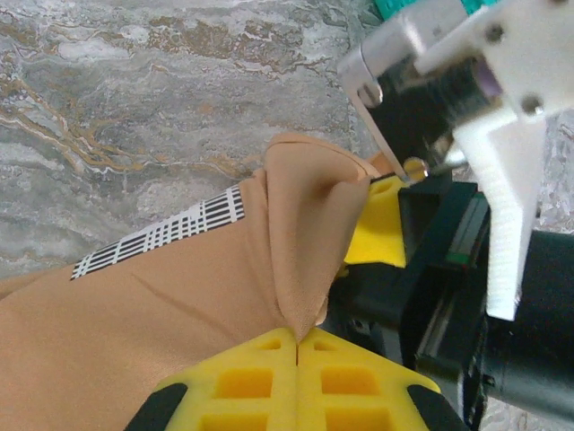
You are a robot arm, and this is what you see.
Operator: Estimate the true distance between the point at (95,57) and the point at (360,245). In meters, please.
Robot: 0.20 m
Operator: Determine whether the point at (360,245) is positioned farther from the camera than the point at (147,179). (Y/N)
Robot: N
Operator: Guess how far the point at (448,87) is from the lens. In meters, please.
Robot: 0.07 m
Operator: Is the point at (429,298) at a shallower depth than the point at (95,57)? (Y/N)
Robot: Y
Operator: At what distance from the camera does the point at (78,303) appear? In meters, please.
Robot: 0.16 m
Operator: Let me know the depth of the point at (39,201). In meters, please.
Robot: 0.20 m
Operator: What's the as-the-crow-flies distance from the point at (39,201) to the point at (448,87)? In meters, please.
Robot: 0.22 m
